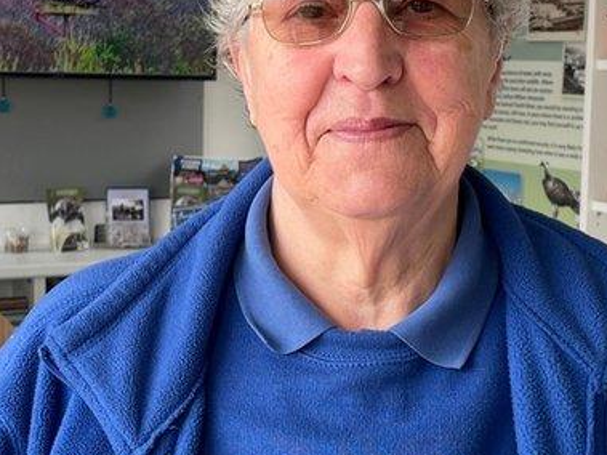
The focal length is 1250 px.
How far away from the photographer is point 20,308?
4.56 meters

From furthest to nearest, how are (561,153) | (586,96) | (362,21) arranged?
(561,153), (586,96), (362,21)

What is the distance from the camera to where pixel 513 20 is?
48.4 inches

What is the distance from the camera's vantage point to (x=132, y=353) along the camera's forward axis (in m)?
1.15

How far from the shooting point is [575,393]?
117 centimetres

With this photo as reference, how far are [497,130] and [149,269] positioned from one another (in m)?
3.30

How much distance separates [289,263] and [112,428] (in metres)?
0.25

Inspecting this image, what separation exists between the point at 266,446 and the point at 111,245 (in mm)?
3768

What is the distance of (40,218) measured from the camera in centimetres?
476

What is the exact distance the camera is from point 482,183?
4.51ft

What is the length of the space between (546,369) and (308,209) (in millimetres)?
265

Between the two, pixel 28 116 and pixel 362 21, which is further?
pixel 28 116

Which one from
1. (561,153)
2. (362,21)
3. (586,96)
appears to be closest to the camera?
(362,21)

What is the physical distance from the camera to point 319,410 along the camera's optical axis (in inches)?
44.8

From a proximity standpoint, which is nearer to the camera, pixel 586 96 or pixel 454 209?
pixel 454 209

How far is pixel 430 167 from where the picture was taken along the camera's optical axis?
1.16 meters

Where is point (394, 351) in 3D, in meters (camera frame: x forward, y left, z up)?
(1.16, -0.08, -0.11)

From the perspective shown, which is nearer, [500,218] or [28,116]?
[500,218]

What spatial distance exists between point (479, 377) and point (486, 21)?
33 cm

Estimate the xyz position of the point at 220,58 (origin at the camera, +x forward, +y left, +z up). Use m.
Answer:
(1.33, 0.09, 0.18)

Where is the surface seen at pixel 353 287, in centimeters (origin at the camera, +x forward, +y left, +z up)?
(122, -5, -6)

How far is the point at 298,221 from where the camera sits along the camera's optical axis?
48.8 inches

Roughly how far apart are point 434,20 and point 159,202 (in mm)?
3915
